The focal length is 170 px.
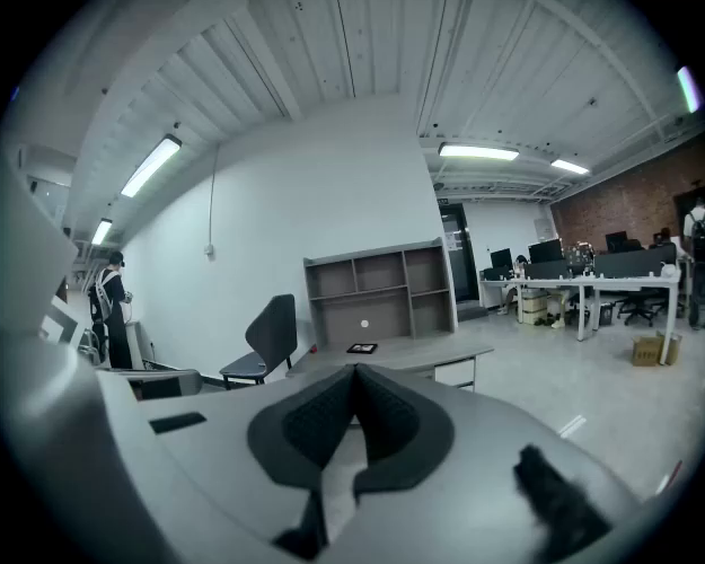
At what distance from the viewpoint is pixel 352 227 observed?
1156mm

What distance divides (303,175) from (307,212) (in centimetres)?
33.8

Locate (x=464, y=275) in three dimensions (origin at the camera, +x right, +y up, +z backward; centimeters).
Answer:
(274.9, 15.4, -373.8)

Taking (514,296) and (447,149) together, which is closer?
(447,149)

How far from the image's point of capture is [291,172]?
3.998 ft

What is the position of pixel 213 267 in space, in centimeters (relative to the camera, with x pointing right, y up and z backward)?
(-125.0, 12.7, -129.2)

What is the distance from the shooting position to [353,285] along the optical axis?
3.776 ft

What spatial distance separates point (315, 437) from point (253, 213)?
1.572 meters

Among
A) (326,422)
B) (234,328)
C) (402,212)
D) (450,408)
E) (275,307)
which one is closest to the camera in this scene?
(450,408)

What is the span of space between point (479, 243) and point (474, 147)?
2791mm

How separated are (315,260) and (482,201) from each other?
4751 millimetres

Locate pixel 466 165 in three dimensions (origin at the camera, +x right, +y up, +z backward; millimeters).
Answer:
(2083, 2156, -2405)

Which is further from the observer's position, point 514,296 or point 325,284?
point 514,296

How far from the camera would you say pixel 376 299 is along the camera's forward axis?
3.707 ft

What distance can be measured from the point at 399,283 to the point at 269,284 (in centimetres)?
95.8

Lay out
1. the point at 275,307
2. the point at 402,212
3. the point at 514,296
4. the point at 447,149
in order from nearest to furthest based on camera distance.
the point at 275,307, the point at 402,212, the point at 447,149, the point at 514,296

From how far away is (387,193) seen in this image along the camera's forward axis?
3.710 feet

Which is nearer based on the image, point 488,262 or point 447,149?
point 447,149

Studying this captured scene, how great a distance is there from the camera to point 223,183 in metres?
1.304

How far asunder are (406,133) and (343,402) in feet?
5.665

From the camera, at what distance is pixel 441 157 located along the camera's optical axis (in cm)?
222.2

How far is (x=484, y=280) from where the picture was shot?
11.457 ft

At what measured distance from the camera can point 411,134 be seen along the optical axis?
111.2 cm
